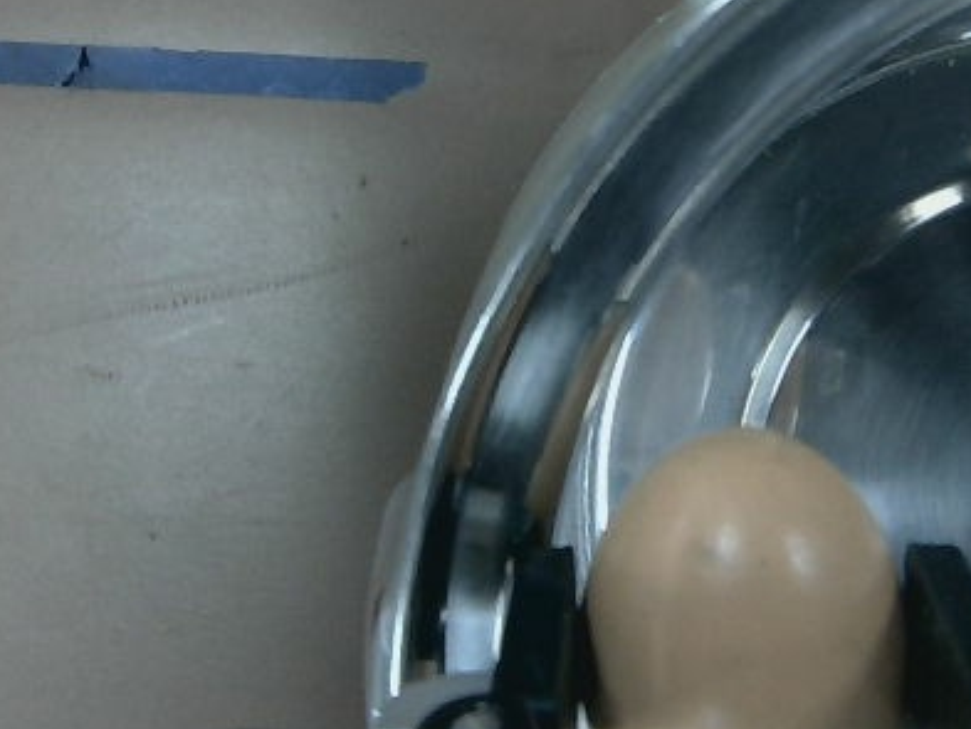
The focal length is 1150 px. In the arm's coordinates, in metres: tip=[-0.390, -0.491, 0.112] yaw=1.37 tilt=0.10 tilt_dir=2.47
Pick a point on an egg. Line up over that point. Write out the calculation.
Egg: pixel (744, 589)
Spot straight below the gripper: (738, 620)
Offset right in the picture ~ -0.002 m
Offset up in the picture ~ 0.013 m
Picture right, in the arm's axes = (cos(yaw), sin(yaw)) = (cos(1.37), sin(1.37)) = (0.199, 0.980)
Picture up, in the arm's axes = (-sin(yaw), cos(yaw)) = (-0.980, 0.199)
Move = offset right * picture right + offset up * picture up = -0.002 * (0.199, 0.980) + 0.013 * (-0.980, 0.199) = (-0.013, 0.001) m
Goal = tip + move = (-0.390, -0.491) + (-0.013, 0.001) = (-0.403, -0.490) m
Length of the move = sqrt((-0.013)**2 + 0.001**2) = 0.013 m
Already lined up (within 0.02 m)? 0.013 < 0.02, so yes
